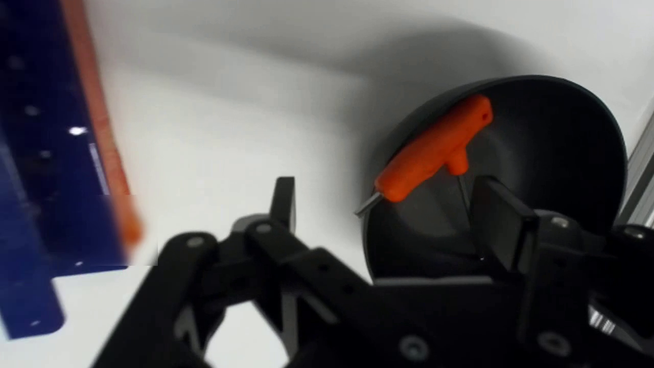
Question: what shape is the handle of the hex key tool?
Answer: It's shaped like a T, with a short stem coming off a longer bar.

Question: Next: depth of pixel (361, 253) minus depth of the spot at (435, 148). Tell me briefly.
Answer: Around 71 millimeters deeper.

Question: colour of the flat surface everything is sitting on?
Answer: White or very light grey.

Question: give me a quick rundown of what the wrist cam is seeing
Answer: A dark round bowl sits on a pale surface with an orange-handled tool in it. Black gripper jaws cover much of the bottom of the view. On the left there's a shiny blue object with an orange strip along it, partly out of frame.

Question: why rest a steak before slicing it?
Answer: Resting lets the juices settle so less runs out when you cut it.

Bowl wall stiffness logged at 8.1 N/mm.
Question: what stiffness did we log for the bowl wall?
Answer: The bowl wall stiffness was logged at 8.1 N/mm.

